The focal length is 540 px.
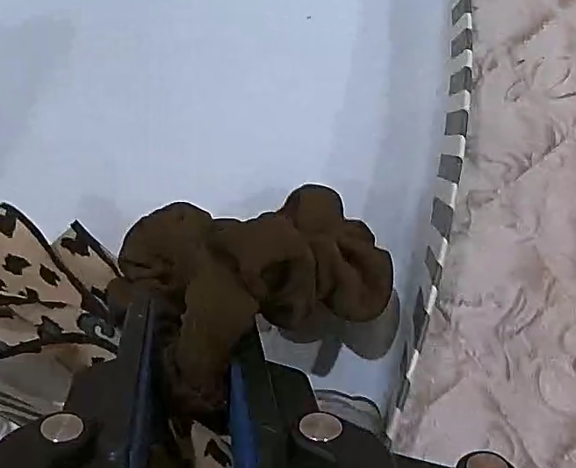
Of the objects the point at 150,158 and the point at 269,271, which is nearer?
the point at 269,271

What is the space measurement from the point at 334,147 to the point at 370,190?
0.061ft

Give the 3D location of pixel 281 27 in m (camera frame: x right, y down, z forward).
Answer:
(-0.001, -0.072, 0.182)

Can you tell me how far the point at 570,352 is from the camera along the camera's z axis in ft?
0.422

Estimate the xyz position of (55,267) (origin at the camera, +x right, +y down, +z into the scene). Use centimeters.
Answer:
(-6.2, 1.0, 13.6)

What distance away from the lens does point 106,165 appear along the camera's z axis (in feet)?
0.571

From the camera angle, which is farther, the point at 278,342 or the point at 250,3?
the point at 250,3

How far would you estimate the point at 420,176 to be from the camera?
0.152 m

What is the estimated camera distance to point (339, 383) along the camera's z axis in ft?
0.454

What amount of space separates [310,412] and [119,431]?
31 millimetres

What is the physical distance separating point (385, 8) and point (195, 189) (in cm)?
9.2

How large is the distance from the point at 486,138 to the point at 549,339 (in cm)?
6.2

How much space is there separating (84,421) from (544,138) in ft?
0.472

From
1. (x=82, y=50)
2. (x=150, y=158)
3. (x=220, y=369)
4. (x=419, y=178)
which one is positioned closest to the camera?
(x=220, y=369)

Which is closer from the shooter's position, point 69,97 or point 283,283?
point 283,283

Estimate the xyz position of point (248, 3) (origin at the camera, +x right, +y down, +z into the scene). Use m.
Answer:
(-0.012, -0.085, 0.190)

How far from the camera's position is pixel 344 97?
0.167 m

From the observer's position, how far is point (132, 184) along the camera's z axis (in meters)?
0.170

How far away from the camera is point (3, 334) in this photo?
128 mm

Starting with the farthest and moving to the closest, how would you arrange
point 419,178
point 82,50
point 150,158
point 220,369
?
1. point 82,50
2. point 150,158
3. point 419,178
4. point 220,369

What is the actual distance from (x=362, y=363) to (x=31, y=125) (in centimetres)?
14.9

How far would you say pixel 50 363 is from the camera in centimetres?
15.2

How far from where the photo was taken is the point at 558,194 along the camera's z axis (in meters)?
0.144
